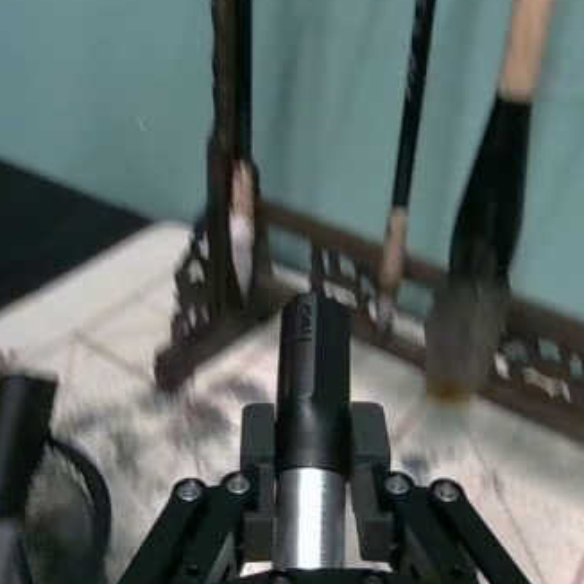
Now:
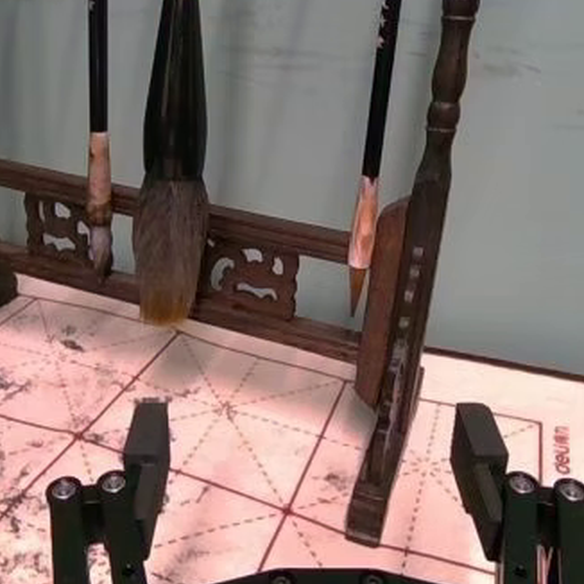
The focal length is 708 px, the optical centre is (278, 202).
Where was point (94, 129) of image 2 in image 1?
[394, 205]
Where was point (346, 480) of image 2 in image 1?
out of view
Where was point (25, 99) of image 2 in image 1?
[301, 121]
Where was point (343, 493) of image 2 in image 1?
out of view
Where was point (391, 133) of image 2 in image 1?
out of view
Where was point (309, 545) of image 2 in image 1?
out of view
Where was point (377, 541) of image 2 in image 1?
out of view
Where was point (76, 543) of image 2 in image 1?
on the gripper
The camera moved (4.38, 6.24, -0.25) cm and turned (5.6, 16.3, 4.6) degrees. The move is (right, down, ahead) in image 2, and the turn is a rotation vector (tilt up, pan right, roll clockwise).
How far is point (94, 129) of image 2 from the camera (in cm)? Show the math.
Match in image 1: (394, 205)
Lens distortion: small
With the camera's turn undone = (394, 205) rotated by (-5.6, -16.3, -4.6) degrees = (194, 273)
Disparity in y = 273 − 129 = 144 px
Pixels from centre = 273 − 202 = 71 px
Depth = (focal length × move down − pixels from centre × move ahead) / disparity = (708 × 6.24 − 71 × (-0.25)) / 144 = (4417.92 − (-17.75)) / 144 = 4435.67 / 144 = 30.8 cm
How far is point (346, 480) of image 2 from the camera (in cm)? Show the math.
Match in image 1: out of view, so can't triangulate
Depth by eye ≈ 30.7 cm
